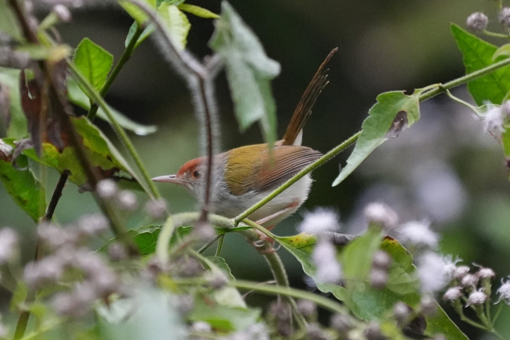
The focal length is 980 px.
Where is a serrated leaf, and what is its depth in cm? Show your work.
Location: (92, 149)
Edges: (23, 151), (124, 160)
Size in the image = √((124 − 23)² + (160 − 151)²) = 101 px
Real size ≈ 5.0 cm
Depth = focal length × real size ÷ size in the image = 980 × 5.0 ÷ 101 = 48.5 cm
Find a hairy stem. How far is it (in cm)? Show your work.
Location: (291, 294)
Edges: (230, 281), (347, 311)
Size in the image = √((347 − 230)² + (311 − 281)²) = 121 px
Real size ≈ 5.0 cm
Depth = focal length × real size ÷ size in the image = 980 × 5.0 ÷ 121 = 40.5 cm
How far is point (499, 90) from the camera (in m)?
0.535
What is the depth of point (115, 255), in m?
0.395
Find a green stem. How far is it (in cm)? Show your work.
Location: (116, 128)
Edges: (70, 61), (160, 197)
Size in the image = √((160 − 70)² + (197 − 61)²) = 163 px
Real size ≈ 7.2 cm
Depth = focal length × real size ÷ size in the image = 980 × 7.2 ÷ 163 = 43.3 cm
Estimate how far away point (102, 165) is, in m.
0.488
